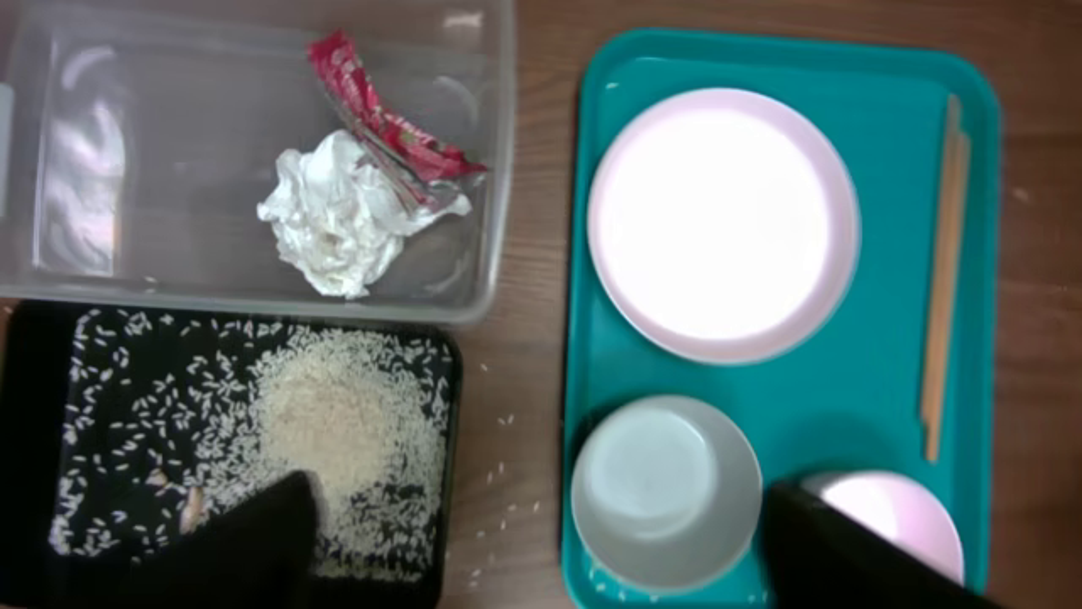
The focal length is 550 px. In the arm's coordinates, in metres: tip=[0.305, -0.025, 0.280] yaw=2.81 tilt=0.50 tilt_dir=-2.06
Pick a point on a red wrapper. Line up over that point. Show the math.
Red wrapper: pixel (437, 161)
Where the gripper would land: (504, 371)
Error right in the image ~ -0.045 m
Error up in the image ~ 0.134 m
Image right, in the arm's axes = (cos(yaw), sin(yaw)) = (cos(2.81), sin(2.81)) = (-0.946, 0.326)
Image up, in the arm's axes = (-sin(yaw), cos(yaw)) = (-0.326, -0.946)
Move = error right * image right + error up * image up = -0.045 * (-0.946, 0.326) + 0.134 * (-0.326, -0.946) = (-0.001, -0.141) m
New position = tip + move = (0.305, -0.025) + (-0.001, -0.141) = (0.304, -0.166) m
Length of the move = sqrt((-0.001)**2 + (-0.141)**2) = 0.141 m
Lined up already (within 0.02 m)? 0.141 >= 0.02, so no
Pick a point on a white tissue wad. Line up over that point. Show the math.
White tissue wad: pixel (332, 210)
Where the gripper would land: (504, 371)
Error right in the image ~ -0.104 m
Error up in the image ~ 0.099 m
Image right, in the arm's axes = (cos(yaw), sin(yaw)) = (cos(2.81), sin(2.81)) = (-0.946, 0.326)
Image up, in the arm's axes = (-sin(yaw), cos(yaw)) = (-0.326, -0.946)
Move = error right * image right + error up * image up = -0.104 * (-0.946, 0.326) + 0.099 * (-0.326, -0.946) = (0.066, -0.128) m
New position = tip + move = (0.305, -0.025) + (0.066, -0.128) = (0.371, -0.153) m
Length of the move = sqrt(0.066**2 + (-0.128)**2) = 0.144 m
Lined up already (within 0.02 m)? 0.144 >= 0.02, so no
